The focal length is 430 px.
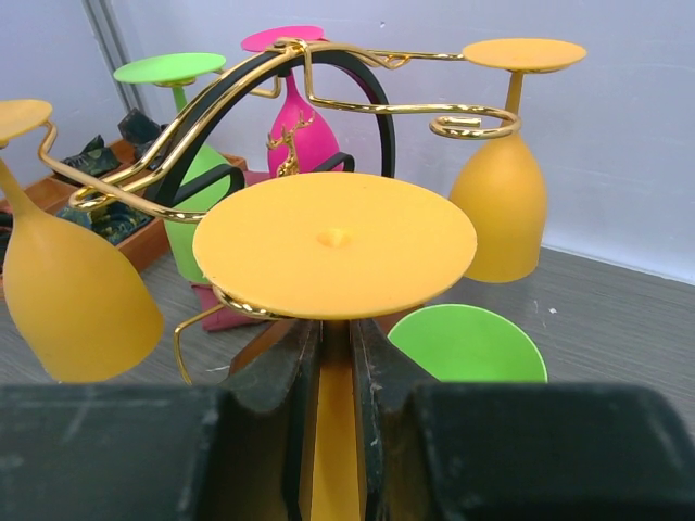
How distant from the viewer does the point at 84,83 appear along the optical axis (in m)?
0.70

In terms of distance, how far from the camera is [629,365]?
15.76 inches

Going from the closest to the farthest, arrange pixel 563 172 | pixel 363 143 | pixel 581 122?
1. pixel 581 122
2. pixel 563 172
3. pixel 363 143

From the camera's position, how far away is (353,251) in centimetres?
10.9

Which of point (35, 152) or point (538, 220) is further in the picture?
point (35, 152)

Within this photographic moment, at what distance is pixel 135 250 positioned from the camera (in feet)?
1.73

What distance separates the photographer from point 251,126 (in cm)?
69.0

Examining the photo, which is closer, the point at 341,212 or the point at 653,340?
the point at 341,212

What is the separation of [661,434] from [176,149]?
20.0 cm

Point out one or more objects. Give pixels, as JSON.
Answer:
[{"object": "gold hook", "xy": [218, 301]}]

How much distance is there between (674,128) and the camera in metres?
0.42

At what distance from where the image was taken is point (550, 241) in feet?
1.82

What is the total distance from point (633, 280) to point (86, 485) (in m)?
0.57

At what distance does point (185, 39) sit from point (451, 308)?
2.044 feet

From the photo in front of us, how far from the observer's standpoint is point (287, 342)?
10.8cm

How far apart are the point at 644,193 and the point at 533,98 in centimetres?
16.2

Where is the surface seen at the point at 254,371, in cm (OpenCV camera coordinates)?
(-1.8, 2.2, 8.9)

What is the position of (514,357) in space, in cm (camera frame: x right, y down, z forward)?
(9.8, 5.2, 24.1)
